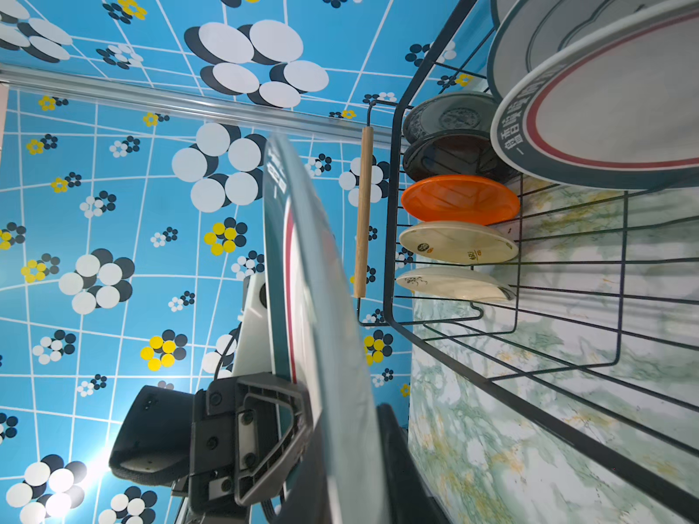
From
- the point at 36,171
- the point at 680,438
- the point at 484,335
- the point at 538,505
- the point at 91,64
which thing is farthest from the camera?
the point at 36,171

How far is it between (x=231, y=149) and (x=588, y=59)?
725 millimetres

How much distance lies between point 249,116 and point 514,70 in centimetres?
64.6

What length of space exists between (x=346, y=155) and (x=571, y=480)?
712 mm

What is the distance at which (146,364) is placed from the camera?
688 millimetres

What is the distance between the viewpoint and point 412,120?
39.5 cm

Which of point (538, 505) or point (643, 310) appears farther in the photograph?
point (538, 505)

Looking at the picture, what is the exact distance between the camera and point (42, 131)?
0.648 meters

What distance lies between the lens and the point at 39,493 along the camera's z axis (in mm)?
654

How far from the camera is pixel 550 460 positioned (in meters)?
0.327

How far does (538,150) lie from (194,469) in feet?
1.053

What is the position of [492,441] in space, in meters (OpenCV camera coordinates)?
(0.204, 0.240, 0.422)

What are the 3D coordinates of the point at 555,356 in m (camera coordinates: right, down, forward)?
(0.229, 0.098, 0.326)

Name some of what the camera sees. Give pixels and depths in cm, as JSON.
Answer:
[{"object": "patterned teal plate", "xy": [449, 116], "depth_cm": 37.3}, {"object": "black plate", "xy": [449, 156], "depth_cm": 38.7}, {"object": "orange plate", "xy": [458, 200], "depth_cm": 38.9}]

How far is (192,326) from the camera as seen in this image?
70.4cm

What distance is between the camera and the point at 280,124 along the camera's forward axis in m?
0.725

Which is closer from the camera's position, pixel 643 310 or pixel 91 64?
pixel 643 310

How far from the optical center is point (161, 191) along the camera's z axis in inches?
27.17
